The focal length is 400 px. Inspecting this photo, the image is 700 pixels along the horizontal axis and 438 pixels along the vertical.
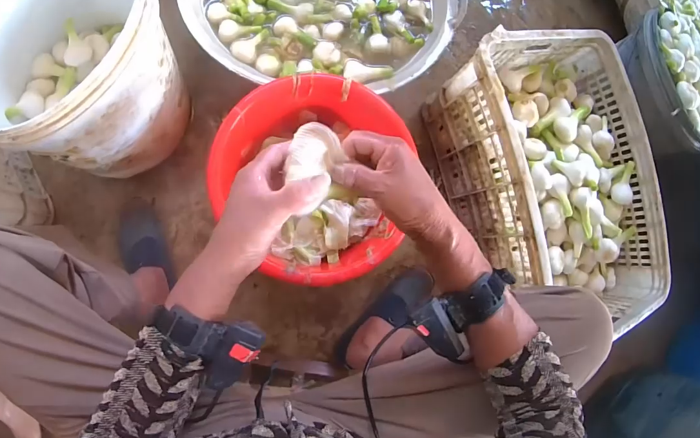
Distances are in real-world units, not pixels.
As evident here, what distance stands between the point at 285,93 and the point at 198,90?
0.33 m

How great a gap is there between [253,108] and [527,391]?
48.0cm

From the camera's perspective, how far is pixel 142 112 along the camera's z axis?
47.8 centimetres

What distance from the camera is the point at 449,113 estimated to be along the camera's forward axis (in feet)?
2.33

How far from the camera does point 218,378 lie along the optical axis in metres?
0.32

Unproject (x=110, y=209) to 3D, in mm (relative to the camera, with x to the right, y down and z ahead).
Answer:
(-459, -17, 664)

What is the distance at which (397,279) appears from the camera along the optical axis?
729mm

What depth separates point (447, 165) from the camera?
785 mm

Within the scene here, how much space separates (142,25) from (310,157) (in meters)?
0.25

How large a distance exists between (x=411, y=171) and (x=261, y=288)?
47.3 cm

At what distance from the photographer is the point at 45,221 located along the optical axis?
0.62m

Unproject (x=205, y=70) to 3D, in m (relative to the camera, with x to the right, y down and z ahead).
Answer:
(-0.298, -0.317, 0.753)

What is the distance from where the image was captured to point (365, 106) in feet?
1.82

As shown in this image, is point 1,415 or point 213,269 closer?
point 213,269

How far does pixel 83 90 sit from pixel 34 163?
512 mm

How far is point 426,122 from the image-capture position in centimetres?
80.8

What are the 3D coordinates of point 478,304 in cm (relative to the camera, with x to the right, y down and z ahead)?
(11.7, 7.6, 33.7)

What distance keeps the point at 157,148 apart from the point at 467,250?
0.53 metres

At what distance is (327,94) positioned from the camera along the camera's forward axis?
0.55 meters
